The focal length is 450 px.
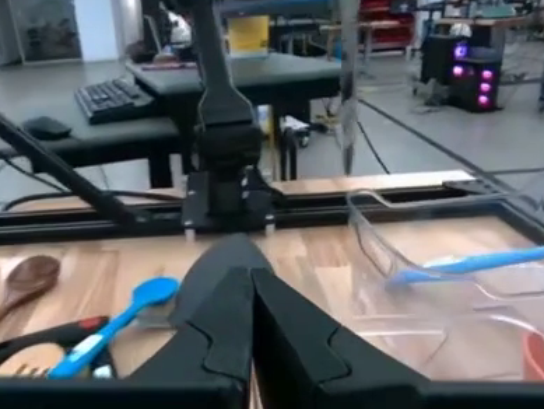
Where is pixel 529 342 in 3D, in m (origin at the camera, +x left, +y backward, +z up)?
(-0.158, -0.306, -0.086)

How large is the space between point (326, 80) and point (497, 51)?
455.0cm

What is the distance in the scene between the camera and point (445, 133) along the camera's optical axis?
4186 mm

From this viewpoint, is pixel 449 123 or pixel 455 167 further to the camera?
pixel 449 123

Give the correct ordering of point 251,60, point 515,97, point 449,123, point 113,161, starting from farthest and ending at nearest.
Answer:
point 515,97 > point 449,123 > point 251,60 > point 113,161

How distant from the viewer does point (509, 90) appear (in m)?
5.359

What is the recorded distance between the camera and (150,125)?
933 mm

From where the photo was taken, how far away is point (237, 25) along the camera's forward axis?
4.082ft

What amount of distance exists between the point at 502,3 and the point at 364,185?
17.042 feet

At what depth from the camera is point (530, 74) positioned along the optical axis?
5298 millimetres

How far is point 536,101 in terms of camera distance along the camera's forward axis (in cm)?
514.3

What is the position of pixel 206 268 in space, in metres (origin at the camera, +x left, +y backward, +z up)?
(0.068, -0.461, -0.065)

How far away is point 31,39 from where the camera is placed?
495.3cm

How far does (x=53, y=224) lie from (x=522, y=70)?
5.715m

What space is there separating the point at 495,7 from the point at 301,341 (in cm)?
588.6

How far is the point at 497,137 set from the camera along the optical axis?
4.010 m

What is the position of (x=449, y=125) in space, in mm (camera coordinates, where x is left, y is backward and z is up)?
(-1592, -4427, 722)

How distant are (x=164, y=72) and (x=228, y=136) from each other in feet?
2.035

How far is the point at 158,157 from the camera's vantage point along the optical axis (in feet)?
3.020

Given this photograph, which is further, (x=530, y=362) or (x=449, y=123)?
(x=449, y=123)

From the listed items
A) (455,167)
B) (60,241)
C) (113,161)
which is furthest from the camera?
(455,167)

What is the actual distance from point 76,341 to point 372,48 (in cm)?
617.9
